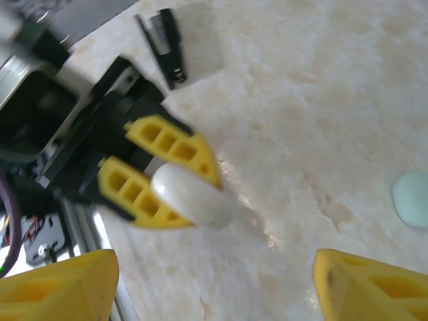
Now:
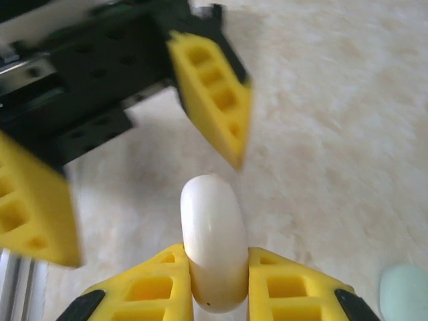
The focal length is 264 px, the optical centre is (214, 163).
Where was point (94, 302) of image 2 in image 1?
on the gripper
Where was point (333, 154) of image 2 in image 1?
[317, 104]
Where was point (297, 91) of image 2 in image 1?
[265, 60]
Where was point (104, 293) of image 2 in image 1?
on the gripper
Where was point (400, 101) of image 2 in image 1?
[359, 31]
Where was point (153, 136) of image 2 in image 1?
hidden
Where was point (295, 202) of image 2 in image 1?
[300, 158]
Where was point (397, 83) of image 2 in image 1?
[351, 15]
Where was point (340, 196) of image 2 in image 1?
[336, 137]
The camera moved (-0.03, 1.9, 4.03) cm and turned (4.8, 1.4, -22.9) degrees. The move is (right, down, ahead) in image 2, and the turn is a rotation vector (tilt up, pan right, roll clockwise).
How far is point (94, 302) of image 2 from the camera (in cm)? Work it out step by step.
Same point in image 1: it moves with the camera, so can't triangulate
Depth ≈ 5.9 cm
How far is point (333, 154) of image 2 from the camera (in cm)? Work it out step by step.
Same point in image 1: (317, 104)
Lens distortion: small
With the camera's turn undone = (317, 104) rotated by (-4.8, -1.4, 22.9) degrees = (319, 169)
Shift in y = 169 − 154 = 15 px
Pixels from centre = 169 − 163 = 6 px
Depth = (focal length × move down − pixels from centre × move ahead) ÷ shift = (264 × 1.9 − 6 × 4.03) ÷ 15 = (501.6 − 24.18) ÷ 15 = 477.42 ÷ 15 = 31.8 cm
